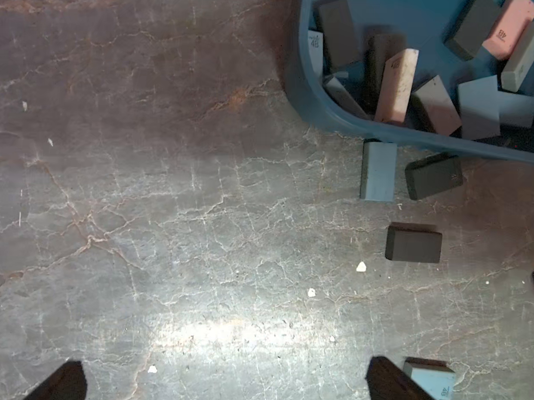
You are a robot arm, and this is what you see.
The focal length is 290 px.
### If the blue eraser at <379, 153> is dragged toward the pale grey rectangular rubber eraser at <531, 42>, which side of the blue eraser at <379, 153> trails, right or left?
Left

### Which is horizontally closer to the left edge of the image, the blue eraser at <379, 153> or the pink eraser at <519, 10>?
The blue eraser

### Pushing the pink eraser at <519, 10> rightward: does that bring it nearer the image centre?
No

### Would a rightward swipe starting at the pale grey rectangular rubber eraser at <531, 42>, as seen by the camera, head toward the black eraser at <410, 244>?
No

